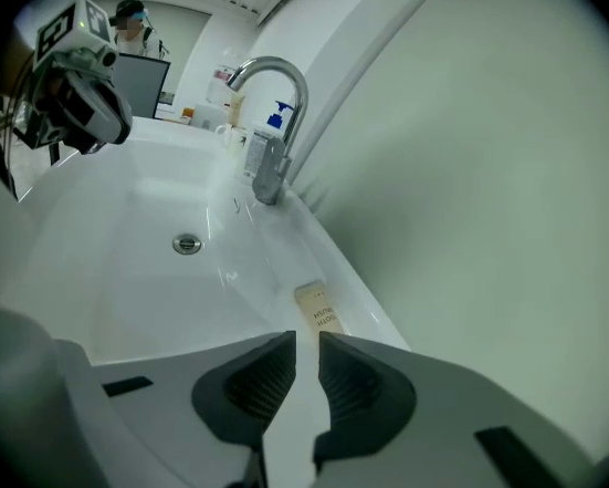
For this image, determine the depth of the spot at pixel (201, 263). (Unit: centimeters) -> 32.7
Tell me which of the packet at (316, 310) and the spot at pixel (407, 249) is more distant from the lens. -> spot at pixel (407, 249)
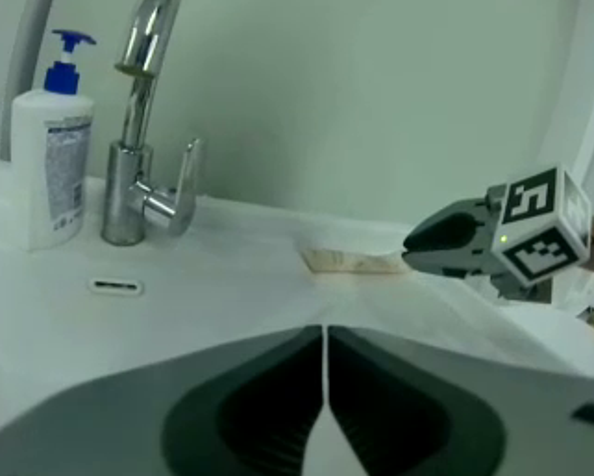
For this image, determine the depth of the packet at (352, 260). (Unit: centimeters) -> 43.7
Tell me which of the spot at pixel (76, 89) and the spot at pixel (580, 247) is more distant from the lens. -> spot at pixel (76, 89)
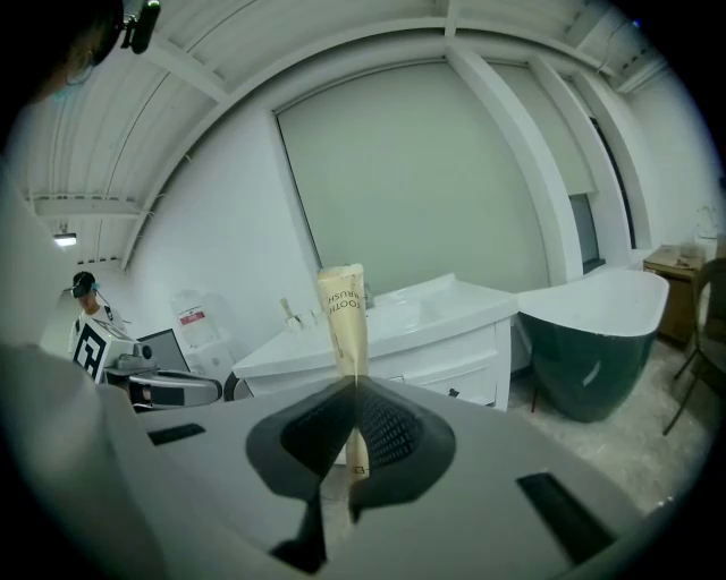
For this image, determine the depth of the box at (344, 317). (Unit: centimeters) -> 12.3
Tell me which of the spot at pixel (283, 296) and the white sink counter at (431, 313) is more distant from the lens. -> spot at pixel (283, 296)
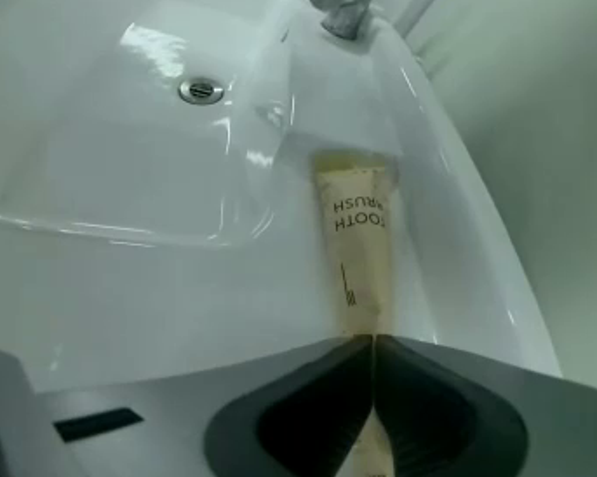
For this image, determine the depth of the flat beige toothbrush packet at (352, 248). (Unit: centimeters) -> 14.5
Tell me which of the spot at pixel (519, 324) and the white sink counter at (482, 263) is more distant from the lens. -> white sink counter at (482, 263)
